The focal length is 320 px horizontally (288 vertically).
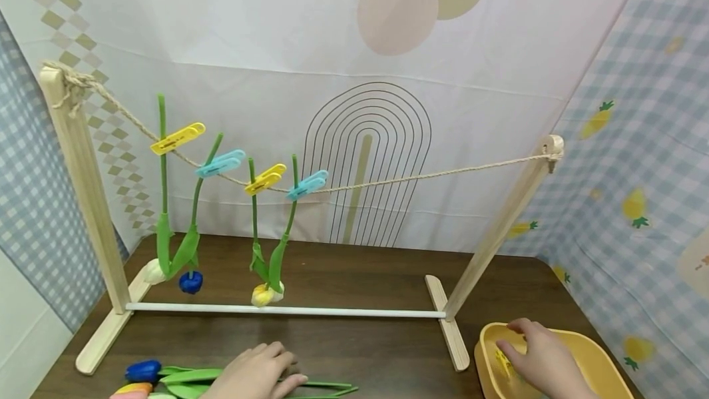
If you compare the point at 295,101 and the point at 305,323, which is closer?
the point at 295,101

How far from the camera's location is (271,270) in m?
0.464

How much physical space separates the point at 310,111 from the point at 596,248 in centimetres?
68.1

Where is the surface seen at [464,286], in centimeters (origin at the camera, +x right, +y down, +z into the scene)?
(19.3, 16.8, 54.8)

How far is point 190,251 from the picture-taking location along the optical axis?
445mm

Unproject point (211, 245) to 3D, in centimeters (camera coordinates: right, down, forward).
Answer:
(-32.8, 11.8, 74.0)

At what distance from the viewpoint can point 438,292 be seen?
2.244ft

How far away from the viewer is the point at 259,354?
448 millimetres

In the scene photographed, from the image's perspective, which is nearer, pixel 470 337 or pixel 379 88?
pixel 379 88

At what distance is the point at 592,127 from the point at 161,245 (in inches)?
30.28

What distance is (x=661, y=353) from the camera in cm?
53.8

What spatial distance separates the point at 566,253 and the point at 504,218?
480 millimetres

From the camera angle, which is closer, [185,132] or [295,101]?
[185,132]

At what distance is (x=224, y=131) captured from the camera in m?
0.514

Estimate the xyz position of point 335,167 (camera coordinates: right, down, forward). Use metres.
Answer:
(-0.038, -0.072, 0.640)

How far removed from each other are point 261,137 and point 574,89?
0.549 m

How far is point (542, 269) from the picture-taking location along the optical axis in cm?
81.1

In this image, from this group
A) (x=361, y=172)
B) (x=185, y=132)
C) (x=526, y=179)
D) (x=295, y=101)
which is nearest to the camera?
(x=185, y=132)

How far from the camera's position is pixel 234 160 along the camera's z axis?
1.085 feet

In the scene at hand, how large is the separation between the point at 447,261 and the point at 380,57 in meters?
0.543

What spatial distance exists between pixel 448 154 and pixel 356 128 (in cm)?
19.5

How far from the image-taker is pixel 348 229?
0.753m

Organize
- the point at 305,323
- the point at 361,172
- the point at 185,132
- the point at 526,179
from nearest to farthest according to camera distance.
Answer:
the point at 185,132, the point at 526,179, the point at 305,323, the point at 361,172
